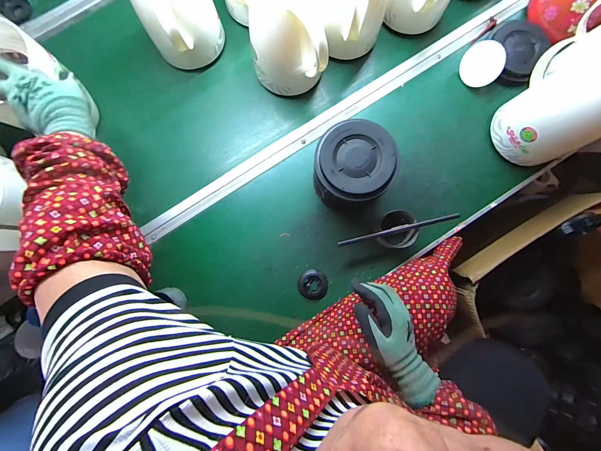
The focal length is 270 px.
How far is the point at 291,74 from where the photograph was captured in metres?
0.538

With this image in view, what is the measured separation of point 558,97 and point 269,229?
1.990ft

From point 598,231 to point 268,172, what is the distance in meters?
0.992

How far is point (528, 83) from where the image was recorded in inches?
22.19

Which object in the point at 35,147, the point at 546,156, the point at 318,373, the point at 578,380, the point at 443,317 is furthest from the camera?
the point at 578,380

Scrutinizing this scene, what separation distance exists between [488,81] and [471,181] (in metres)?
0.231

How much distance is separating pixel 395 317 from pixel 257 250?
30.2cm

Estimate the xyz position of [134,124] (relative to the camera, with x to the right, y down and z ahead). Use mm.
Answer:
(-385, -235, 624)

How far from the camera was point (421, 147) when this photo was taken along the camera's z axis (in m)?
0.623

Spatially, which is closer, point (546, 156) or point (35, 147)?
point (35, 147)

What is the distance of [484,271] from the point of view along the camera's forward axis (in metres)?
0.643

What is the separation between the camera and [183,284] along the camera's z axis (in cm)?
56.7

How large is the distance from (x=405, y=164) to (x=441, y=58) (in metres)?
0.278

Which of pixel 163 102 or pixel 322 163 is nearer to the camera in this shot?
pixel 322 163

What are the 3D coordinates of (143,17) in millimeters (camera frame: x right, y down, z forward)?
(-296, -393, 505)

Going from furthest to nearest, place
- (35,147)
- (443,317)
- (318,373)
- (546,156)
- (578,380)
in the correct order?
1. (578,380)
2. (546,156)
3. (443,317)
4. (35,147)
5. (318,373)

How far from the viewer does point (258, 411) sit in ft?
0.700

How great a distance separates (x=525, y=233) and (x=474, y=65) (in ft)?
1.534

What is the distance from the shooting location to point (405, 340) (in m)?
0.414

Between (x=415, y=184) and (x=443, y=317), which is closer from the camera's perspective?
(x=443, y=317)

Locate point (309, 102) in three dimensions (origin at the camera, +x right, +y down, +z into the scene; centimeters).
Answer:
(2.2, -29.9, 65.6)

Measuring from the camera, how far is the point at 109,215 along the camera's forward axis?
1.137 ft

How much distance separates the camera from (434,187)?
0.622 metres
